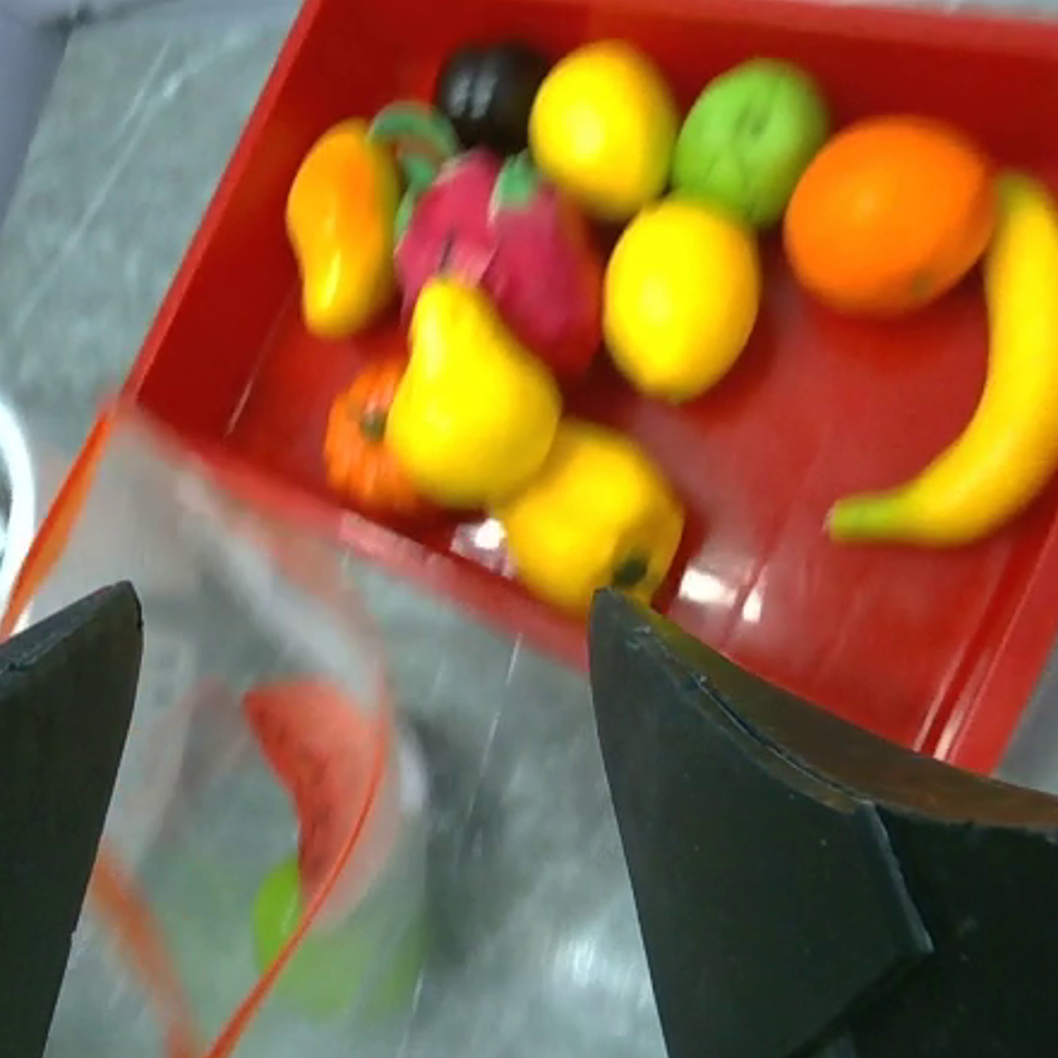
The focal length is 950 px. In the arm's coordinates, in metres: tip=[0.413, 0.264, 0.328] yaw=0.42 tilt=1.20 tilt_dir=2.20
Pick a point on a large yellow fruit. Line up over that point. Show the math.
Large yellow fruit: at (600, 116)
Spot straight below the gripper: (731, 706)
Error right in the picture: about -0.021 m
Error up in the picture: about 0.267 m
Picture right, in the arm's axes = (cos(yaw), sin(yaw)) = (cos(0.42), sin(0.42)) = (0.913, 0.408)
Picture up, in the arm's axes = (-sin(yaw), cos(yaw)) = (-0.408, 0.913)
Move = error right * picture right + error up * picture up = -0.021 * (0.913, 0.408) + 0.267 * (-0.408, 0.913) = (-0.128, 0.235) m
Goal = tip + move = (0.413, 0.264) + (-0.128, 0.235) = (0.285, 0.499) m
Distance to move = sqrt((-0.128)^2 + 0.235^2) = 0.268 m
Already lined up (within 0.02 m)? 0.268 >= 0.02, so no
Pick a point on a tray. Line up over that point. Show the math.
Tray: at (920, 644)
Spot straight below the gripper: (731, 706)
Error right in the picture: about 0.077 m
Error up in the picture: about 0.023 m
Picture right, in the arm's axes = (cos(yaw), sin(yaw)) = (cos(0.42), sin(0.42)) = (0.913, 0.408)
Picture up, in the arm's axes = (-sin(yaw), cos(yaw)) = (-0.408, 0.913)
Move = error right * picture right + error up * picture up = 0.077 * (0.913, 0.408) + 0.023 * (-0.408, 0.913) = (0.061, 0.052) m
Goal = tip + move = (0.413, 0.264) + (0.061, 0.052) = (0.474, 0.316) m
Distance to move = sqrt(0.061^2 + 0.052^2) = 0.080 m
Already lined up (within 0.02 m)? 0.080 >= 0.02, so no
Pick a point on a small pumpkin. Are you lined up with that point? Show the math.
Small pumpkin: at (365, 473)
Spot straight below the gripper: (731, 706)
Error right in the picture: about -0.152 m
Error up in the picture: about 0.114 m
Picture right, in the arm's axes = (cos(yaw), sin(yaw)) = (cos(0.42), sin(0.42)) = (0.913, 0.408)
Picture up, in the arm's axes = (-sin(yaw), cos(yaw)) = (-0.408, 0.913)
Move = error right * picture right + error up * picture up = -0.152 * (0.913, 0.408) + 0.114 * (-0.408, 0.913) = (-0.185, 0.042) m
Goal = tip + move = (0.413, 0.264) + (-0.185, 0.042) = (0.228, 0.306) m
Distance to move = sqrt((-0.185)^2 + 0.042^2) = 0.190 m
Lined up (within 0.02 m)? 0.190 >= 0.02, so no
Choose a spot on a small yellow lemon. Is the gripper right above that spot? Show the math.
Small yellow lemon: at (680, 281)
Spot straight below the gripper: (731, 706)
Error right in the picture: about 0.007 m, ignoring height (the point only appears left of the landing spot because of the viewpoint)
Error up in the picture: about 0.174 m
Picture right, in the arm's axes = (cos(yaw), sin(yaw)) = (cos(0.42), sin(0.42)) = (0.913, 0.408)
Picture up, in the arm's axes = (-sin(yaw), cos(yaw)) = (-0.408, 0.913)
Move = error right * picture right + error up * picture up = 0.007 * (0.913, 0.408) + 0.174 * (-0.408, 0.913) = (-0.065, 0.162) m
Goal = tip + move = (0.413, 0.264) + (-0.065, 0.162) = (0.348, 0.426) m
Distance to move = sqrt((-0.065)^2 + 0.162^2) = 0.175 m
Lined up (within 0.02 m)? 0.175 >= 0.02, so no
